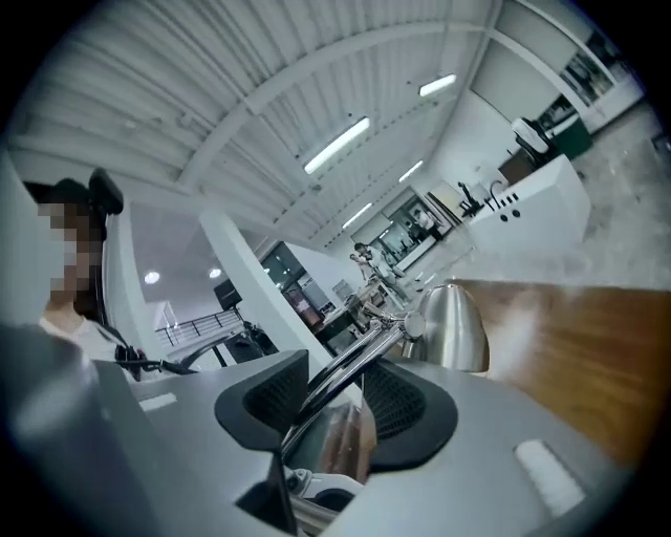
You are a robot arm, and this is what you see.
- the point at (324, 154) camera depth: 1.8 m.
- the point at (331, 171) camera depth: 2.6 m.
- the point at (312, 368) camera depth: 1.1 m.
- the point at (230, 164) camera depth: 1.4 m.
